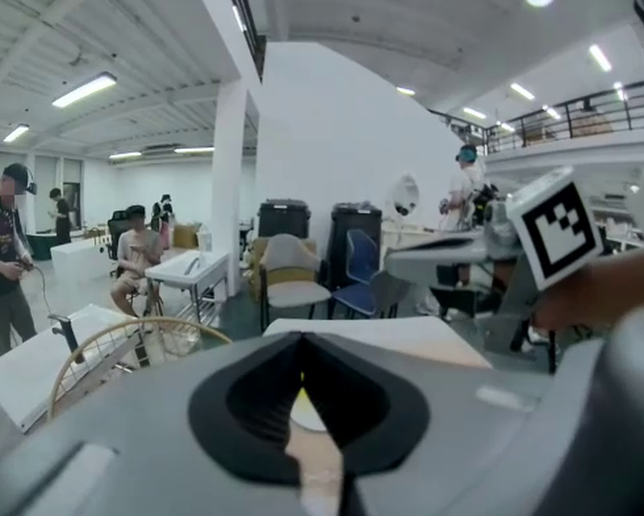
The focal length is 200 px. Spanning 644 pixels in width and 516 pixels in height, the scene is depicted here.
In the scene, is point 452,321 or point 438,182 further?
point 438,182

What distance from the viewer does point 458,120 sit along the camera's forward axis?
419.7cm

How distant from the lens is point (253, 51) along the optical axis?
1.869 meters

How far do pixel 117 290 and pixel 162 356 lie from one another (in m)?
0.804

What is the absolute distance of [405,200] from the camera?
9.724 feet

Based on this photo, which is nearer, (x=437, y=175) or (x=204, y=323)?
(x=204, y=323)

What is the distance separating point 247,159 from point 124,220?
128.98 inches

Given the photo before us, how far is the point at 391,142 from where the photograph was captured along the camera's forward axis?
2.678m

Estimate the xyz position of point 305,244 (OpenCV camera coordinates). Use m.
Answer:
(-0.160, -0.136, 1.936)

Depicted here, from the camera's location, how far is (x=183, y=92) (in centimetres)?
165.5

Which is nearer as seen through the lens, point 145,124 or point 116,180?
point 145,124

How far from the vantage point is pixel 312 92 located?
230.0 centimetres

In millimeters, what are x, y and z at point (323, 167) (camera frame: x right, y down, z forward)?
(47, -1269, 2619)

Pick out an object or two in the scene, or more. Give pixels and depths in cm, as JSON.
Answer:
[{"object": "table", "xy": [401, 337], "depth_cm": 61.2}]

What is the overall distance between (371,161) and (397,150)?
492 millimetres

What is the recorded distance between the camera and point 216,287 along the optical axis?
1.954 metres

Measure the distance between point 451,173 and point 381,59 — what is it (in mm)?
4680

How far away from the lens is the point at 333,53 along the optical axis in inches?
85.05
